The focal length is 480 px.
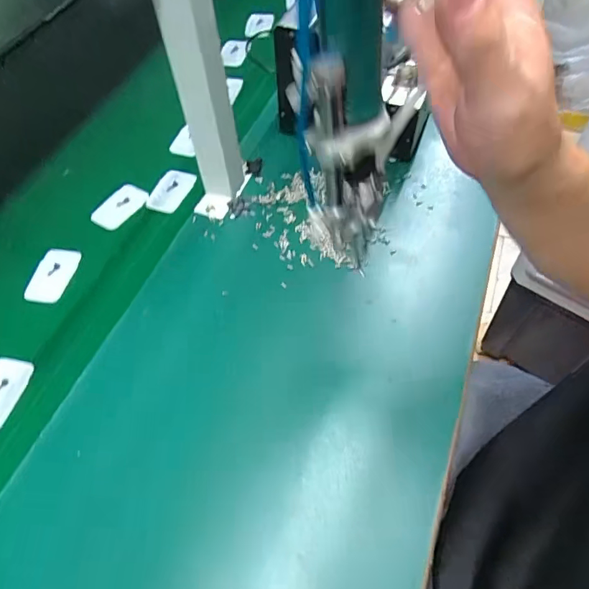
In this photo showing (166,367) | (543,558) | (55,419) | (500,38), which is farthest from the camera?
(166,367)

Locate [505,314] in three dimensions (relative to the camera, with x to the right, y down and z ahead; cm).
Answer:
(43.5, 4.1, 99.9)

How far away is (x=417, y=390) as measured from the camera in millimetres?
525

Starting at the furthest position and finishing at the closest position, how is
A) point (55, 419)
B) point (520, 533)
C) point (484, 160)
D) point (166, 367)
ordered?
point (166, 367) > point (55, 419) > point (520, 533) > point (484, 160)

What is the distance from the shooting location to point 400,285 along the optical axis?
524mm

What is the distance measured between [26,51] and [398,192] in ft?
2.592

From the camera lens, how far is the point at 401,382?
0.526 metres

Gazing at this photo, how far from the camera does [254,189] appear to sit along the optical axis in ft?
1.962

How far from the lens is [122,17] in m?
0.813

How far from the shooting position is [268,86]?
77.0 cm

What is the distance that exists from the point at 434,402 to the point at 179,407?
269 mm

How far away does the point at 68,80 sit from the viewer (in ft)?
3.259

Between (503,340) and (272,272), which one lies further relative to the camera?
(503,340)

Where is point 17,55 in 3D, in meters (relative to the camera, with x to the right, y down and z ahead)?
(-0.530, -0.458, 0.923)

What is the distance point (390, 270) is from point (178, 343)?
240 mm

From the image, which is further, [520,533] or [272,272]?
[272,272]

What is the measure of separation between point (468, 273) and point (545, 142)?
293 mm

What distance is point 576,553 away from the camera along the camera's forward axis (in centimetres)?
27.5

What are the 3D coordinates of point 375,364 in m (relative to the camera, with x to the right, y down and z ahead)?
(0.088, 0.075, 0.525)

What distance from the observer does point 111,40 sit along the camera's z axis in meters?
0.885

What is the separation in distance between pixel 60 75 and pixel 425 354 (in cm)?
92.2

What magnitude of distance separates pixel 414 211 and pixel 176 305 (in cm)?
29.7

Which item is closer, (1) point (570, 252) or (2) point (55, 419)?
(1) point (570, 252)
